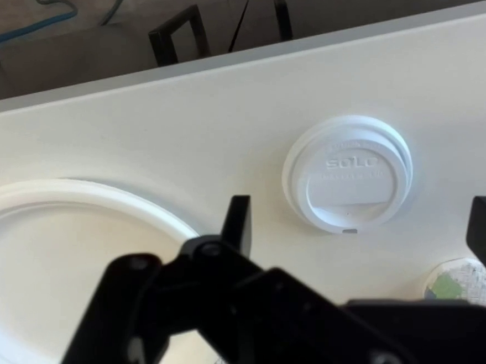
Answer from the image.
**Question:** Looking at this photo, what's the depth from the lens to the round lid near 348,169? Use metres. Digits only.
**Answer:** 0.279

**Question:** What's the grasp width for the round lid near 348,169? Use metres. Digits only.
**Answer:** 0.093

